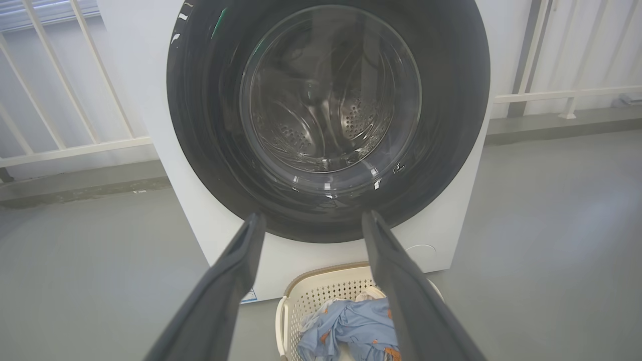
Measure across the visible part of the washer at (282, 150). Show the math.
Actual size: about 57.5 cm
Edges: (157, 150), (480, 150)
Apparent size = 480 - 157 = 323 px
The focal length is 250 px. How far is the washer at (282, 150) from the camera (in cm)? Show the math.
Distance from the camera = focal length * actual size / apparent size = 250 * 57.5 / 323 = 44.5 cm
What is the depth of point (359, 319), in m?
0.457
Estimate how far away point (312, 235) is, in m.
0.475
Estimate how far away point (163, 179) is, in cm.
108.5
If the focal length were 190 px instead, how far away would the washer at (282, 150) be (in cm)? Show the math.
Distance from the camera = focal length * actual size / apparent size = 190 * 57.5 / 323 = 33.8 cm
